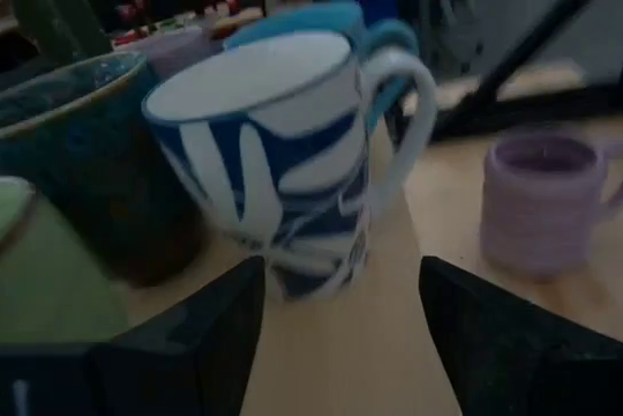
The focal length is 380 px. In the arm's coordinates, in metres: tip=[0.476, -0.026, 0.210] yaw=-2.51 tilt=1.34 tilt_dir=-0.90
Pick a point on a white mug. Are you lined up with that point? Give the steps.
White mug: at (278, 162)
Where the gripper would land if lowered straight down: (373, 395)
Gap right in the picture ≈ -0.018 m
Gap up in the picture ≈ 0.032 m
Picture right, in the arm's axes = (cos(yaw), sin(yaw)) = (cos(-2.51), sin(-2.51)) = (-0.807, -0.590)
Picture up, in the arm's axes = (-sin(yaw), cos(yaw)) = (0.590, -0.807)
Move = gap right × picture right + gap up × picture up = -0.018 × (-0.807, -0.590) + 0.032 × (0.590, -0.807) = (0.033, -0.015) m
Goal = tip + move = (0.476, -0.026) + (0.033, -0.015) = (0.509, -0.041) m
Length of the move = √(0.033² + (-0.015)²) = 0.036 m
Lined up (within 0.02 m)? 0.036 ≥ 0.02, so no
